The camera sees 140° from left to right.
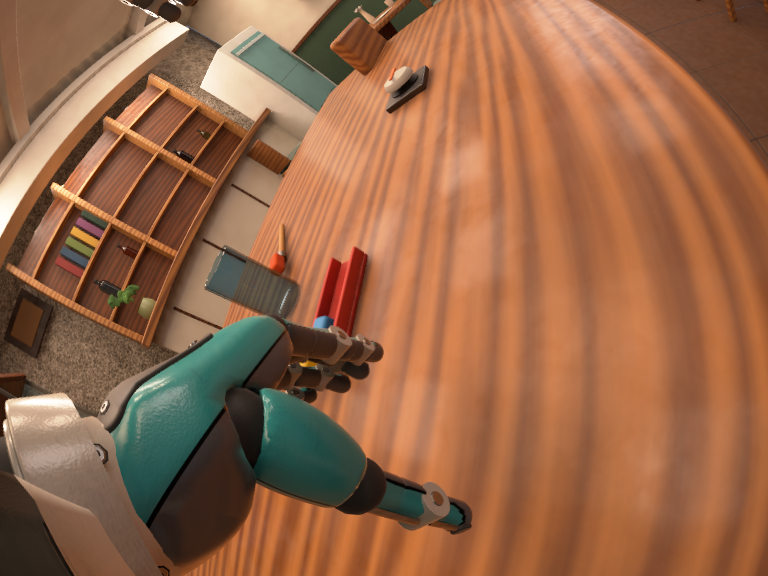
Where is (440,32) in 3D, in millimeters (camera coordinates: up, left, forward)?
(720, -159, 668)

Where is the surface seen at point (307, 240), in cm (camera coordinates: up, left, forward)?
(9.5, 15.4, 61.2)

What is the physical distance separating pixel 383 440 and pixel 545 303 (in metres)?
0.181

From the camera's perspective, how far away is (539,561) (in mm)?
122

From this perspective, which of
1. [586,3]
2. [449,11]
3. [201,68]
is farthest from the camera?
[201,68]

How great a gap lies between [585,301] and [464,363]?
0.104 metres

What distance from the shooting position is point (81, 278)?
174.5cm

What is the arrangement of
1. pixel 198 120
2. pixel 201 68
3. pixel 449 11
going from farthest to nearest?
pixel 201 68
pixel 198 120
pixel 449 11

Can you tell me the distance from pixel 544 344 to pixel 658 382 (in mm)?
85

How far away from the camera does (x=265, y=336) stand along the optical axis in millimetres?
73

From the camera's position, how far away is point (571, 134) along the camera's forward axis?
23.9 cm

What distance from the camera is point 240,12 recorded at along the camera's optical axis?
2985 mm

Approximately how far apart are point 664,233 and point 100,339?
12.027 ft

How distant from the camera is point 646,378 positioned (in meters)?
0.132

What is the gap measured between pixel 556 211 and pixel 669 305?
12.2 centimetres

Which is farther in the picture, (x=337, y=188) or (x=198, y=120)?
(x=198, y=120)

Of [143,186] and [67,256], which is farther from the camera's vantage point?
[143,186]

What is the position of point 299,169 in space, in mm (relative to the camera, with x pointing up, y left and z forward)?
(408, 291, 1001)

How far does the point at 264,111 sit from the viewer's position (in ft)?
8.773

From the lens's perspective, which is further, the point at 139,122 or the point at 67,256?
the point at 139,122

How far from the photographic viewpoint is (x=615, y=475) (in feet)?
0.396

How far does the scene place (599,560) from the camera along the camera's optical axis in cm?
9.8

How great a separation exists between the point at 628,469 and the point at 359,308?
0.317m
